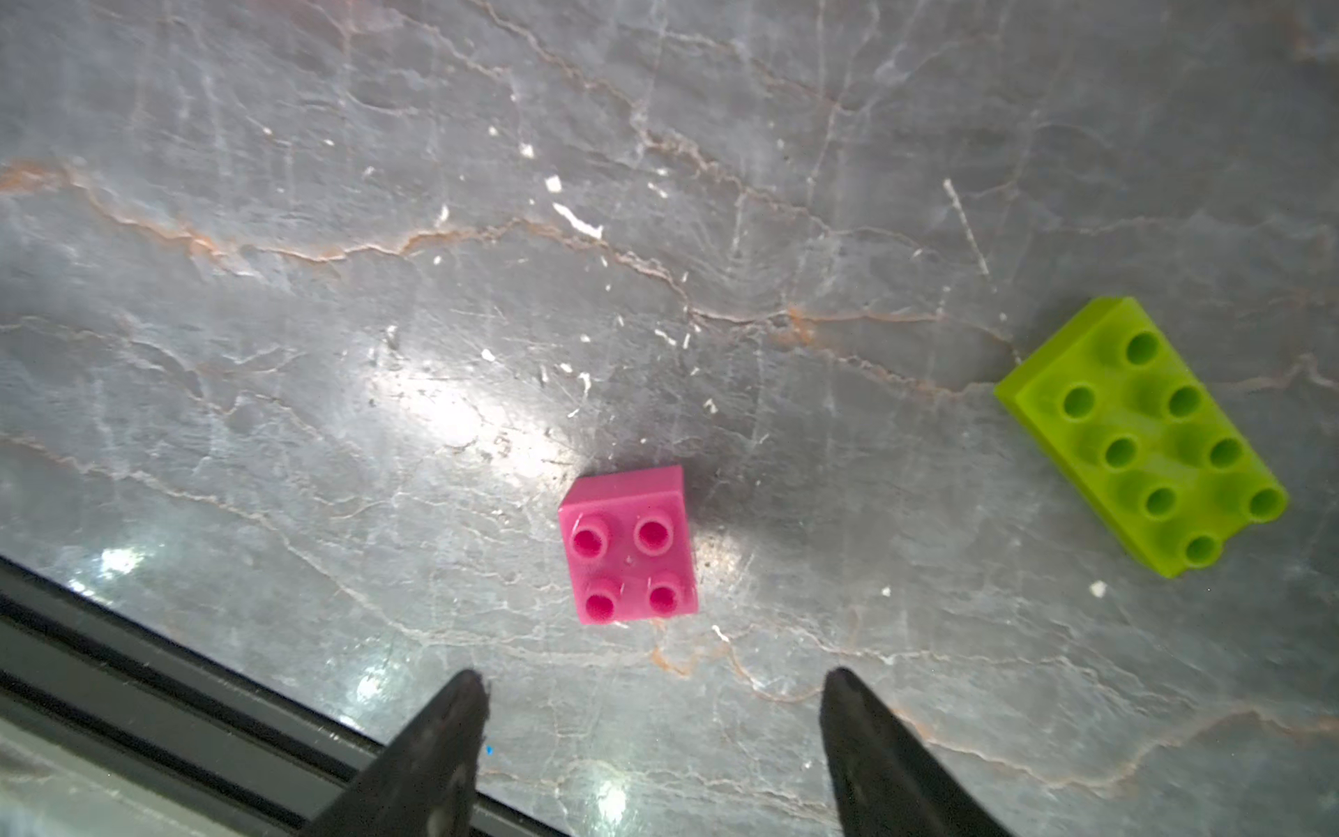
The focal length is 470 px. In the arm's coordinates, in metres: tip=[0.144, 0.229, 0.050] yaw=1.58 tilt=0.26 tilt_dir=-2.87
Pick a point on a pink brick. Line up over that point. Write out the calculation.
Pink brick: pixel (628, 545)
Going straight down, the gripper lands at: (665, 617)
Error right in the picture ≈ -0.010 m
Error up in the picture ≈ 0.015 m
Picture right, in the arm's axes = (cos(yaw), sin(yaw)) = (cos(1.58), sin(1.58)) = (-0.009, 1.000)
Picture up, in the arm's axes = (-sin(yaw), cos(yaw)) = (-1.000, -0.009)
Move = error right * picture right + error up * picture up = -0.010 * (-0.009, 1.000) + 0.015 * (-1.000, -0.009) = (-0.015, -0.010) m
Target = tip + move = (0.144, 0.229) + (-0.015, -0.010) = (0.129, 0.219) m
Length of the move = sqrt((-0.015)^2 + (-0.010)^2) = 0.018 m
Lined up before moving (within 0.02 m)? 0.018 < 0.02, so yes
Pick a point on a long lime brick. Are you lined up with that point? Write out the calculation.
Long lime brick: pixel (1141, 434)
Going straight down, the gripper lands at: (665, 617)
Error right in the picture ≈ 0.111 m
Error up in the picture ≈ 0.043 m
Picture right, in the arm's axes = (cos(yaw), sin(yaw)) = (cos(1.58), sin(1.58)) = (-0.009, 1.000)
Picture up, in the arm's axes = (-sin(yaw), cos(yaw)) = (-1.000, -0.009)
Move = error right * picture right + error up * picture up = 0.111 * (-0.009, 1.000) + 0.043 * (-1.000, -0.009) = (-0.044, 0.111) m
Target = tip + move = (0.144, 0.229) + (-0.044, 0.111) = (0.100, 0.340) m
Length of the move = sqrt((-0.044)^2 + 0.111^2) = 0.119 m
Lined up (within 0.02 m)? 0.119 >= 0.02, so no
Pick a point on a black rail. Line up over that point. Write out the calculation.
Black rail: pixel (145, 696)
Going straight down, the gripper lands at: (665, 617)
Error right in the picture ≈ -0.178 m
Error up in the picture ≈ -0.052 m
Picture right, in the arm's axes = (cos(yaw), sin(yaw)) = (cos(1.58), sin(1.58)) = (-0.009, 1.000)
Picture up, in the arm's axes = (-sin(yaw), cos(yaw)) = (-1.000, -0.009)
Move = error right * picture right + error up * picture up = -0.178 * (-0.009, 1.000) + (-0.052) * (-1.000, -0.009) = (0.054, -0.178) m
Target = tip + move = (0.144, 0.229) + (0.054, -0.178) = (0.198, 0.051) m
Length of the move = sqrt(0.054^2 + (-0.178)^2) = 0.186 m
Lined up before moving (within 0.02 m)? 0.186 >= 0.02, so no
